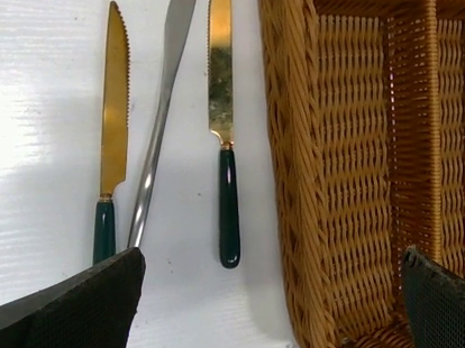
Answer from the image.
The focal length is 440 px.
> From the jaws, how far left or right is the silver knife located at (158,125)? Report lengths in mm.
74 mm to the left
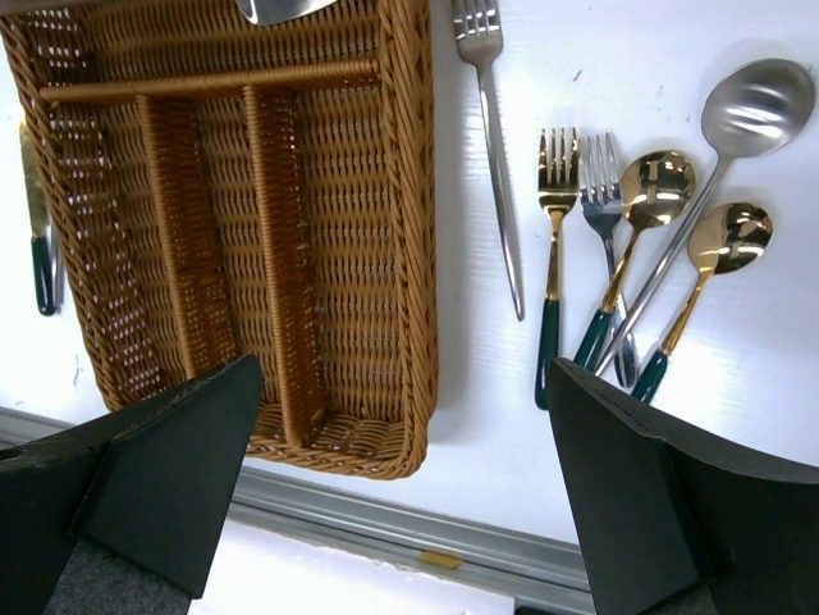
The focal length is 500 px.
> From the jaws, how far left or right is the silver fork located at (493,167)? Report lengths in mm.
51 mm to the right
